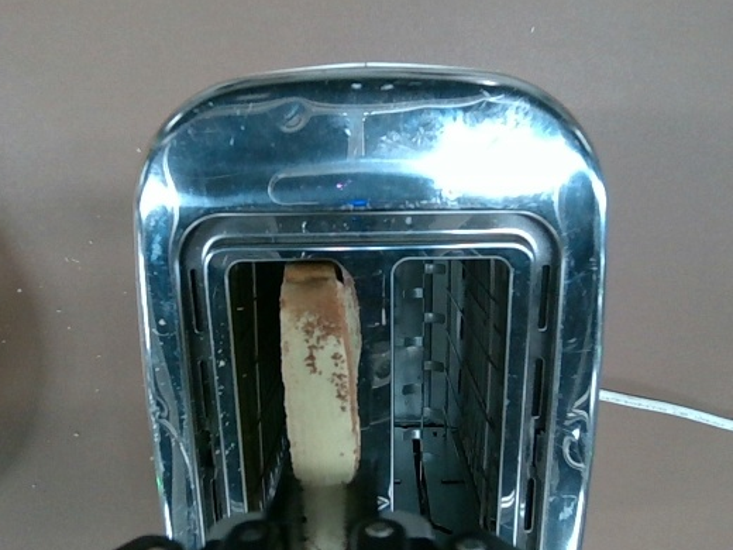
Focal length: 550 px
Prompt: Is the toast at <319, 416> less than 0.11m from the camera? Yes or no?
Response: No

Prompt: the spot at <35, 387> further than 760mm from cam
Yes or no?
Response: No

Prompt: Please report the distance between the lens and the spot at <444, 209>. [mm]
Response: From where the picture was taken, the spot at <444, 209> is about 164mm away.

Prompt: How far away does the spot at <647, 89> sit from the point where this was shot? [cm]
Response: Relative to the camera, the spot at <647, 89> sits at a depth of 32.7cm.

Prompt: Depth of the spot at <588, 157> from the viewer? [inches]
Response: The spot at <588, 157> appears at a camera distance of 6.4in.

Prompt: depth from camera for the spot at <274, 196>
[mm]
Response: From the viewpoint of this photo, the spot at <274, 196> is 163mm away.

